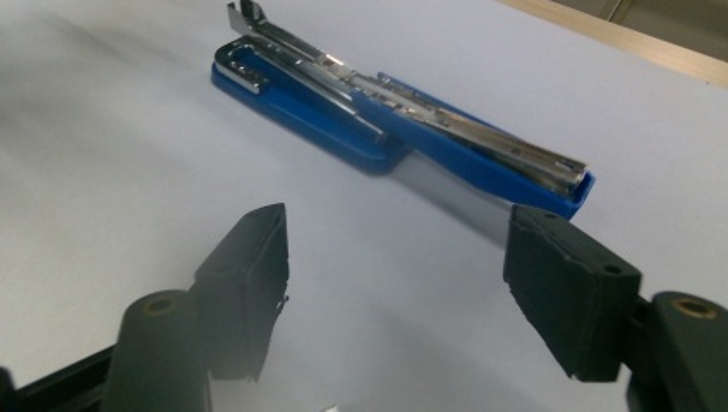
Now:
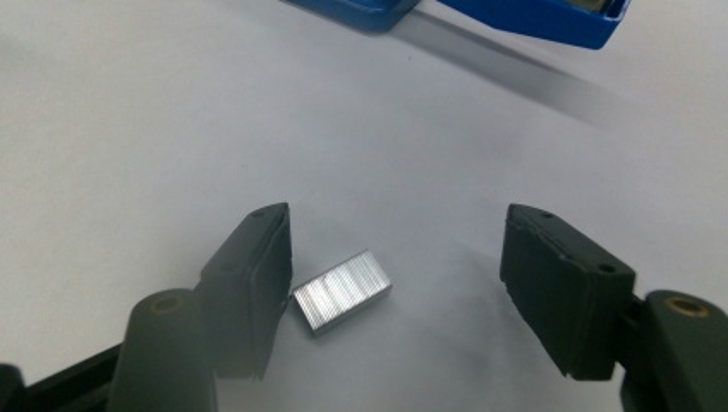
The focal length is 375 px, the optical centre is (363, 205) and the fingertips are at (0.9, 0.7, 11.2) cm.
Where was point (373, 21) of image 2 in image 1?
[375, 165]
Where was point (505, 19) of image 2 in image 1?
[486, 185]
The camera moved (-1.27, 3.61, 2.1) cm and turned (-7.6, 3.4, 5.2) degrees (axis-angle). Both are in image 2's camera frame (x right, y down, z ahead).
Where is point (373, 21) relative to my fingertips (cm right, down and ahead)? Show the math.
In image 1: (375, 165)
Lens distortion: small
With the camera's turn undone = (375, 165) rotated by (7.6, -3.4, -5.2) degrees = (347, 114)
Shift in y = 114 - 21 = 93 px
Pixels from centre = 114 - 205 = -91 px
Depth = (focal length · move down - pixels from centre · move ahead) / shift = (375 · 3.61 - (-91) · 2.1) / 93 = (1353.75 - (-191.1)) / 93 = 1544.85 / 93 = 16.6 cm
Right of the camera = (x - centre x) · depth / focal length = (373 - 363) · 16.6 / 375 = 0.4 cm
Down from the camera = (y - centre y) · depth / focal length = (21 - 205) · 16.6 / 375 = -8.1 cm
From the fingertips = (right, down, depth) - fingertips = (0.4, -8.1, 16.6) - (0.9, 0.7, 11.2) = (-0.5, -8.8, 5.4) cm
Between the fingers? no
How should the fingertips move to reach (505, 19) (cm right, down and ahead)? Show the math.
In image 1: (486, 185)
Lens distortion: small
With the camera's turn undone = (486, 185) rotated by (7.6, -3.4, -5.2) degrees = (459, 125)
Shift in y = 125 - 19 = 106 px
Pixels from centre = 125 - 205 = -80 px
Depth = (focal length · move down - pixels from centre · move ahead) / shift = (375 · 3.61 - (-80) · 2.1) / 106 = (1353.75 - (-168)) / 106 = 1521.75 / 106 = 14.4 cm
Right of the camera = (x - centre x) · depth / focal length = (505 - 363) · 14.4 / 375 = 5.5 cm
Down from the camera = (y - centre y) · depth / focal length = (19 - 205) · 14.4 / 375 = -7.1 cm
From the fingertips = (right, down, depth) - fingertips = (5.5, -7.1, 14.4) - (0.9, 0.7, 11.2) = (4.6, -7.8, 3.2) cm
Between the fingers? no
